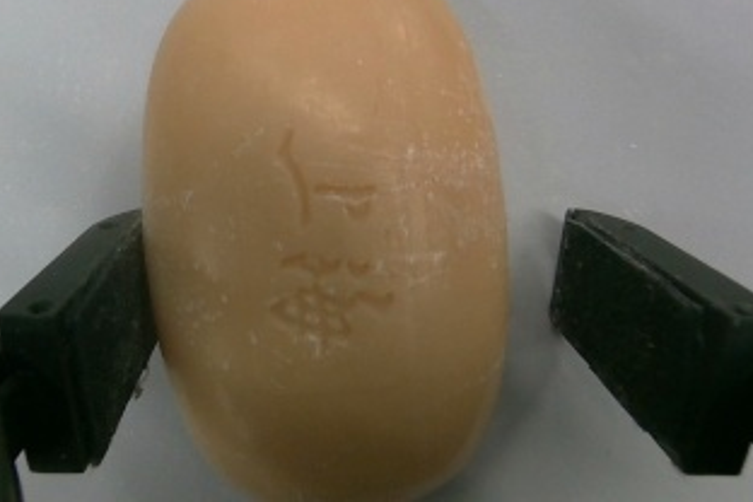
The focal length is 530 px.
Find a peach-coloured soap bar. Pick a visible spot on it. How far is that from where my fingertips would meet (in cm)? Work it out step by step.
Where the fingertips would meet: at (359, 242), depth: about 11.2 cm
Peach-coloured soap bar: at (327, 228), depth: about 6.3 cm
Ahead = object depth - fingertip depth = 6.3 - 11.2 = -4.9 cm
Right of the fingertips: about -0.8 cm
Down from the fingertips: about -0.5 cm
Straight-line distance = sqrt(ahead^2 + right^2 + down^2) = sqrt((-4.9)^2 + (-0.8)^2 + (-0.5)^2) = 5.0 cm
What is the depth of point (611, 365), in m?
0.076
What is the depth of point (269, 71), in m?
0.064
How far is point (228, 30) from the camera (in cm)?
6.7
